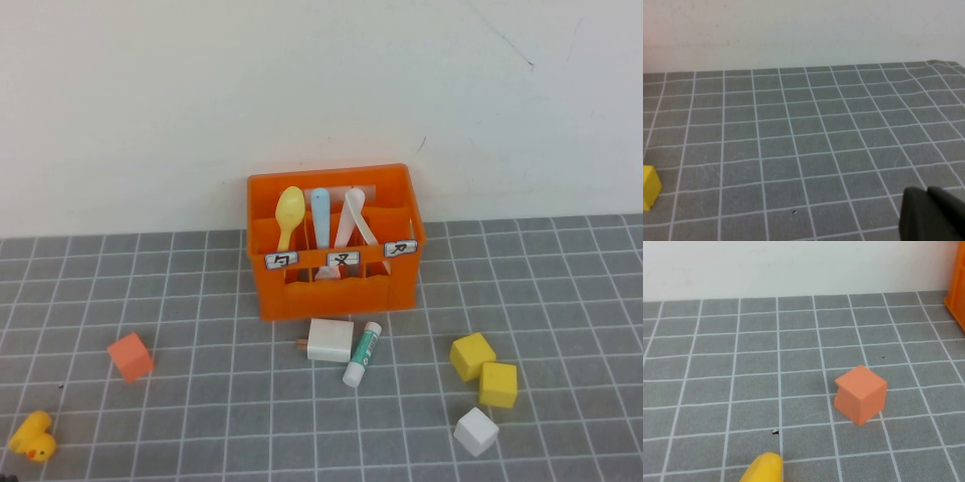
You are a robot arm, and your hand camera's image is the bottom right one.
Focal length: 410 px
the orange cube at (860, 394) real width: 5 cm
the orange cube at (860, 394) camera depth: 37 cm
